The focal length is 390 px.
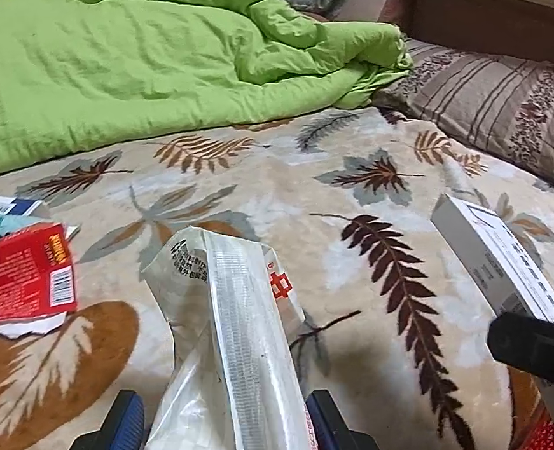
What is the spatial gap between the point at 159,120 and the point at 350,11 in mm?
710

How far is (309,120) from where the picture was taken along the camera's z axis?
2.192ft

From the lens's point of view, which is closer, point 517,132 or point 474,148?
point 517,132

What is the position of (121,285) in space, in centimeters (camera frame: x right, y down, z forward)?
(-11.5, 4.3, 27.1)

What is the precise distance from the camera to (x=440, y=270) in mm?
300

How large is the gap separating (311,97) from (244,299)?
2.099 ft

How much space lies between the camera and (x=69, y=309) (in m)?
0.24

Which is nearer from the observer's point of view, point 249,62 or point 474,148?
point 474,148

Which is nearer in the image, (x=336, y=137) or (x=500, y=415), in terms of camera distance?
(x=500, y=415)

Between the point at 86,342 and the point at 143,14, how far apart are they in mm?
665

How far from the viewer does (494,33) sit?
745 millimetres

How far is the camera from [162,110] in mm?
571

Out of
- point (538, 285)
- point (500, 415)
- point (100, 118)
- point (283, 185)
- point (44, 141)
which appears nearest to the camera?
point (538, 285)

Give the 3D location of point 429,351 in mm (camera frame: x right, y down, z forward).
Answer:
(100, 77, 230)

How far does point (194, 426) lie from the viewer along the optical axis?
0.09 metres

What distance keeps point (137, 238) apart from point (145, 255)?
0.03m

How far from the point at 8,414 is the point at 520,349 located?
0.25 metres

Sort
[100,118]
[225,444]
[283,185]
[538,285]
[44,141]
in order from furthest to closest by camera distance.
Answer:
[100,118]
[44,141]
[283,185]
[538,285]
[225,444]

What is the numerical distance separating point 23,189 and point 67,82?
0.23 meters

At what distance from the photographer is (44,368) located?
0.19 metres

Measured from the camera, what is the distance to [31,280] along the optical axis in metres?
0.25

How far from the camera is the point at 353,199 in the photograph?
40.5 cm

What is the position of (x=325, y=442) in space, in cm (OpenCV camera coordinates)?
(1.3, 5.2, 8.5)
